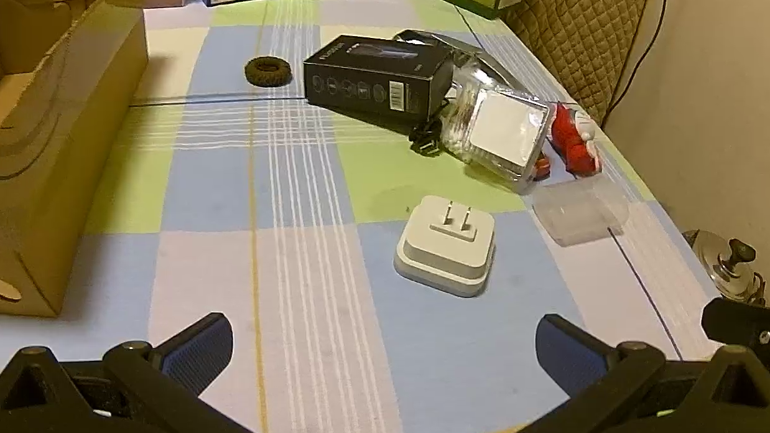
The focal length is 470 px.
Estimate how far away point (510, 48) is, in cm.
62.6
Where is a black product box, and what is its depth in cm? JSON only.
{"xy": [402, 81], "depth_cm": 39.7}
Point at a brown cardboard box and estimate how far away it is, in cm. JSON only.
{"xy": [40, 112], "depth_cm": 21.9}
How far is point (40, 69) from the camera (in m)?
0.213
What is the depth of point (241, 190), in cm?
35.4
